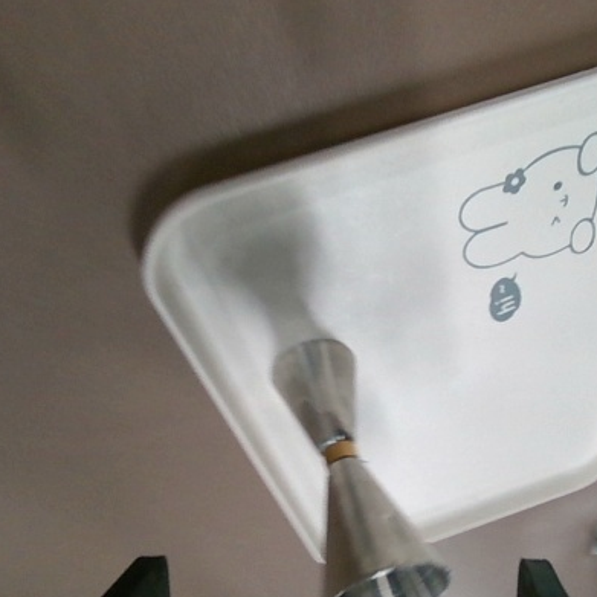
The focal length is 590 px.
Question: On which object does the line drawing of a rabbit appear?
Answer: The line drawing of a rabbit appears on the white tray.

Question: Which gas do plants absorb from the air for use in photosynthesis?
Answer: Carbon dioxide

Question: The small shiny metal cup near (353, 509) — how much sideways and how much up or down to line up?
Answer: Right by 0.0 inches, then up by 0.4 inches

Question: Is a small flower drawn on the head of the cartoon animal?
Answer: Yes, a small flower is drawn on its head.

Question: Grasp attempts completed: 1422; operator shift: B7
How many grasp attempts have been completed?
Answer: 1422 grasp attempts

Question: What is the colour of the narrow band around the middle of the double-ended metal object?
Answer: The narrow band is gold-orange.

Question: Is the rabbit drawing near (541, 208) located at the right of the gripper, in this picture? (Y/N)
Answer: Y

